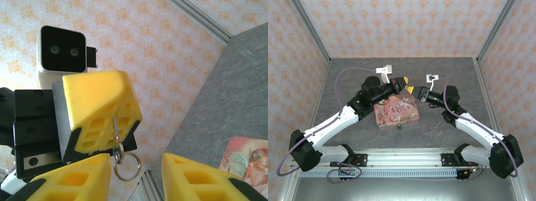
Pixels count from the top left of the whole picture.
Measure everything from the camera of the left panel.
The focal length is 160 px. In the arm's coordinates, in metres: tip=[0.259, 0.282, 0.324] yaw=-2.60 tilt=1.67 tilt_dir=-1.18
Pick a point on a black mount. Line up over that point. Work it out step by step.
Black mount: pixel (35, 125)
Where the gripper would land: (136, 160)
Gap right in the picture ≈ -0.041 m
Gap up in the picture ≈ 0.038 m
Picture right, in the arm's axes = (cos(yaw), sin(yaw)) = (cos(-2.60), sin(-2.60)) = (-0.857, -0.516)
Picture up, in the arm's axes = (-sin(yaw), cos(yaw)) = (0.516, -0.857)
Move = gap right · picture right + gap up · picture up = -0.041 · (-0.857, -0.516) + 0.038 · (0.516, -0.857) = (0.055, -0.011) m
Target = tip + move = (0.259, 0.282) + (0.055, -0.011) = (0.314, 0.271) m
Length of the move = √(0.055² + (-0.011)²) = 0.056 m
Already lined up (within 0.02 m)? 0.056 ≥ 0.02, so no
